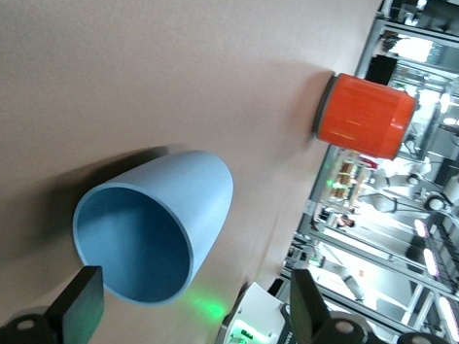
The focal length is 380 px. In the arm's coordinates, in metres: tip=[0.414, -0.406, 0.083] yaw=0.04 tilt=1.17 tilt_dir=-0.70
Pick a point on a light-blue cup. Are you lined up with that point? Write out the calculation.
Light-blue cup: pixel (150, 223)
Spot straight below the gripper: (44, 212)
Offset right in the image ~ 0.054 m
Offset up in the image ~ -0.066 m
Image right, in the arm's axes = (cos(yaw), sin(yaw)) = (cos(0.04), sin(0.04)) = (0.999, 0.040)
Image up, in the arm's axes = (-sin(yaw), cos(yaw)) = (-0.040, 0.999)
Move = offset right * image right + offset up * image up = 0.054 * (0.999, 0.040) + (-0.066) * (-0.040, 0.999) = (0.057, -0.064) m
New position = tip + move = (0.414, -0.406) + (0.057, -0.064) = (0.471, -0.470) m
Length of the move = sqrt(0.057**2 + (-0.064)**2) = 0.086 m
Lined up (within 0.02 m)? 0.086 >= 0.02, so no
